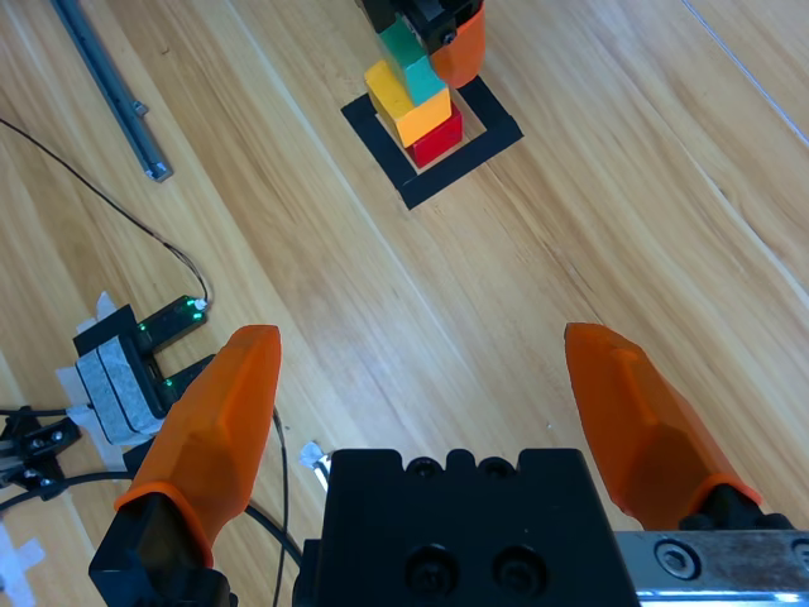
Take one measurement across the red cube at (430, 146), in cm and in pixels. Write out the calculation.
True span ≈ 4.6 cm
Edge pixels: (414, 163), (461, 117)
Apparent span = sqrt((461 - 414)^2 + (163 - 117)^2) = 66 px
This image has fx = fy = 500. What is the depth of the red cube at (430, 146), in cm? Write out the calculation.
Distance from the camera = focal length * true span / apparent span = 500 * 4.6 / 66 = 34.8 cm
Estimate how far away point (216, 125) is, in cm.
40.4
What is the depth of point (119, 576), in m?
0.073
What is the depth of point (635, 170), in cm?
35.6
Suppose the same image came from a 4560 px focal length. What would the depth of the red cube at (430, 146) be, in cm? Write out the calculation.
Distance from the camera = focal length * true span / apparent span = 4560 * 4.6 / 66 = 317.8 cm
